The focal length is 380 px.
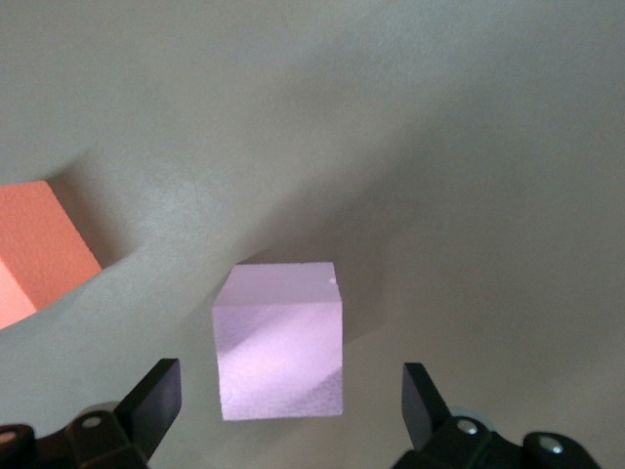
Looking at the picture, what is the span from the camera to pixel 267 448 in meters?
0.261

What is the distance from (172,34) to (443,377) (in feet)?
0.879

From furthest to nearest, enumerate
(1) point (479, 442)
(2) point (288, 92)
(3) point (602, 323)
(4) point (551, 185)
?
(3) point (602, 323)
(4) point (551, 185)
(2) point (288, 92)
(1) point (479, 442)

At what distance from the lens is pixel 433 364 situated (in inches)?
10.04

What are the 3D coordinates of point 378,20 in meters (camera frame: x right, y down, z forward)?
(0.034, -0.119, 0.205)

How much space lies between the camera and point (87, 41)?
19.8 cm

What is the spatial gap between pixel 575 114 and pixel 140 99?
25.3cm

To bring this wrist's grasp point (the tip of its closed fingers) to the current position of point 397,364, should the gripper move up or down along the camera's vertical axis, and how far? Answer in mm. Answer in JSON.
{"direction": "down", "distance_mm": 22}

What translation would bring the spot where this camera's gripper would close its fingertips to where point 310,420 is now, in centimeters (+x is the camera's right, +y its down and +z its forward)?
(0.7, 6.2, 9.4)

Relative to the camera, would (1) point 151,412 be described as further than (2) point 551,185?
No

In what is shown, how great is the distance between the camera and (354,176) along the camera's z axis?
0.223 metres

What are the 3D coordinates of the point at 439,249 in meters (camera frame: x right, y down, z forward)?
(0.078, 0.007, 0.237)

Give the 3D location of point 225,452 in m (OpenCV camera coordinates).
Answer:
(-0.063, 0.148, 0.260)

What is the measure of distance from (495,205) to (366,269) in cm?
8.9

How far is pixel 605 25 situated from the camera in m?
0.215

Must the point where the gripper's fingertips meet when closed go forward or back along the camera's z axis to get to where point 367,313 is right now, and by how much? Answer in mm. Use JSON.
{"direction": "forward", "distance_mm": 79}

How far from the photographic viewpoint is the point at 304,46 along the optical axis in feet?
0.675

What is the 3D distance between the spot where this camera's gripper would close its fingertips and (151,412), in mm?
59

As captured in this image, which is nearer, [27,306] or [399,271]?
[27,306]

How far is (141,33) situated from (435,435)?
0.226 m

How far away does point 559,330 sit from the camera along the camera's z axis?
25.6 cm

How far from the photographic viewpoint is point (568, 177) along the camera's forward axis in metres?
0.233

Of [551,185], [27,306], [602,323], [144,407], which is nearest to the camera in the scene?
[144,407]

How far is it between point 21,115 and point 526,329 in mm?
332

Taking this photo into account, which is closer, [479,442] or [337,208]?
[479,442]

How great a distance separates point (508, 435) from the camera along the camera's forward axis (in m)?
0.272

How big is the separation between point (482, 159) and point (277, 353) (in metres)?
0.163
